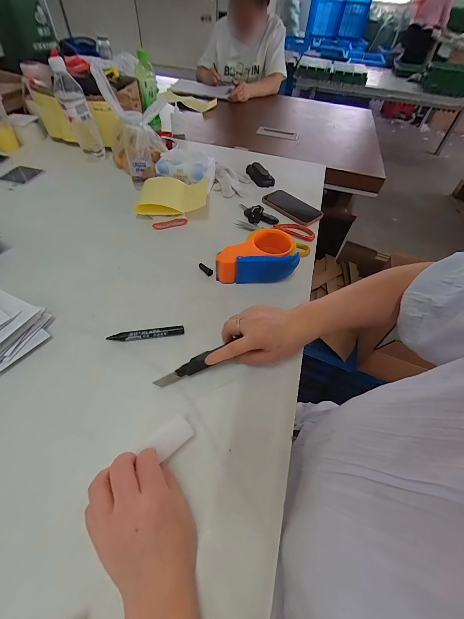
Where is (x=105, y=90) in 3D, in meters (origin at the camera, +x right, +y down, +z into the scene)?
(-0.292, -0.505, 0.613)

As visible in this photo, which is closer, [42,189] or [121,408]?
[121,408]

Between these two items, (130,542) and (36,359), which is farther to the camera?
(36,359)

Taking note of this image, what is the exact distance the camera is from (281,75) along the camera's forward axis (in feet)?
4.311

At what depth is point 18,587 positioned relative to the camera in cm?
25.0

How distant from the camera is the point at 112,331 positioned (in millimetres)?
423

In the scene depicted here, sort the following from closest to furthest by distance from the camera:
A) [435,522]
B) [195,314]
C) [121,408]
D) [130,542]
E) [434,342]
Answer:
1. [435,522]
2. [130,542]
3. [434,342]
4. [121,408]
5. [195,314]

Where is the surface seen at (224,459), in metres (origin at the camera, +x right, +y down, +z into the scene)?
(-0.009, 0.185, 0.328)

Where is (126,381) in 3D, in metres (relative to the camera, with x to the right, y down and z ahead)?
(-0.158, 0.107, 0.398)

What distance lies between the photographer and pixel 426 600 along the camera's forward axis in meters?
0.158

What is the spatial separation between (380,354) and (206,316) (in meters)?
0.550

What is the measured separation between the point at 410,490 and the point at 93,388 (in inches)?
15.23

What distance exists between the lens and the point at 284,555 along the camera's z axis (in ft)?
0.893

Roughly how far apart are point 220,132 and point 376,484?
116.1cm

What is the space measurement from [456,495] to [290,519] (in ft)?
0.579

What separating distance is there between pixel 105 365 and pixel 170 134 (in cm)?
82.3

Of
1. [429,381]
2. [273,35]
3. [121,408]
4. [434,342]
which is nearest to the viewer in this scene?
[429,381]

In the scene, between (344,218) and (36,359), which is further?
(344,218)

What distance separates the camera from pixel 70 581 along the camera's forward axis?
260 millimetres

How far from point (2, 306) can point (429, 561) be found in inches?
21.04

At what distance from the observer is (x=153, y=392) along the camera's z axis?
384 millimetres

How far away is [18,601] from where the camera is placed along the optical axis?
24.4cm

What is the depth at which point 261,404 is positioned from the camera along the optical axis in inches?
14.52
